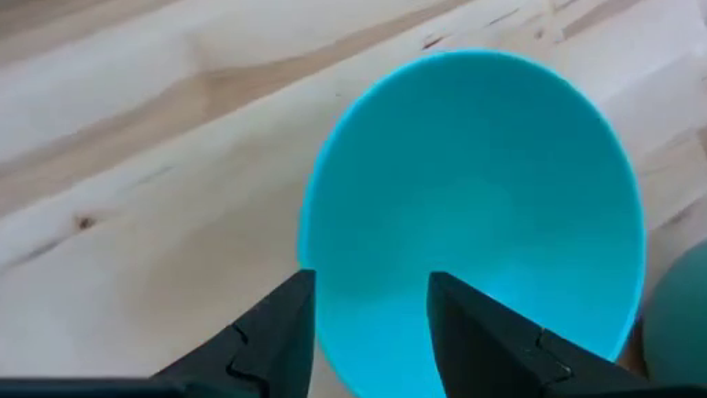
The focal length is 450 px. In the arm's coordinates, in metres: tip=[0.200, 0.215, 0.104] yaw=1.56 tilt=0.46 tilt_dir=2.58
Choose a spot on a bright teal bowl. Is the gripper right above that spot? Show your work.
Bright teal bowl: pixel (471, 185)
Going straight down, the gripper lands at: (319, 271)
Offset right in the picture ≈ 0.084 m
Offset up in the picture ≈ 0.039 m
Picture right, in the arm's axes = (cos(yaw), sin(yaw)) = (cos(1.56), sin(1.56)) = (0.011, 1.000)
Picture up, in the arm's axes = (-sin(yaw), cos(yaw)) = (-1.000, 0.011)
Move = offset right × picture right + offset up × picture up = 0.084 × (0.011, 1.000) + 0.039 × (-1.000, 0.011) = (-0.038, 0.084) m
New position = tip + move = (0.200, 0.215) + (-0.038, 0.084) = (0.162, 0.299) m
Length of the move = √((-0.038)² + 0.084²) = 0.092 m
Lined up (within 0.02 m)? 0.092 ≥ 0.02, so no
